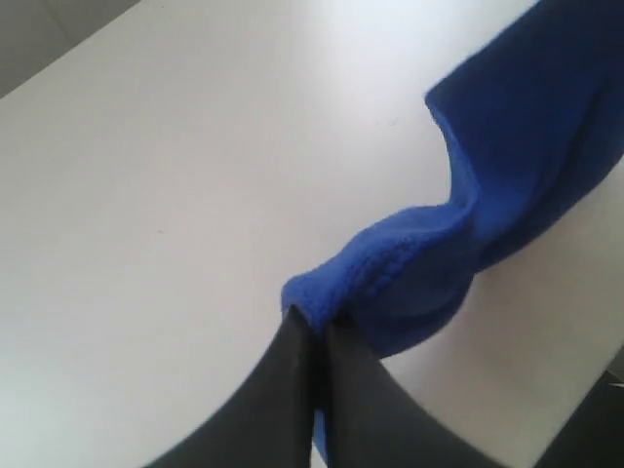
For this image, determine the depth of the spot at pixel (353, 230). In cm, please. About 50.4 cm from the camera.
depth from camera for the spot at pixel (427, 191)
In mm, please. It's roughly 514 mm from the lens.
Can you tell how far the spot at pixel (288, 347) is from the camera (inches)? 3.7 in, roughly.
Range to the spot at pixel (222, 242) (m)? 0.521 m.
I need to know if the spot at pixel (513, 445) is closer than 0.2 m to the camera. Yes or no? No.
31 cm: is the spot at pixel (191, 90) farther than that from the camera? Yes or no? Yes.
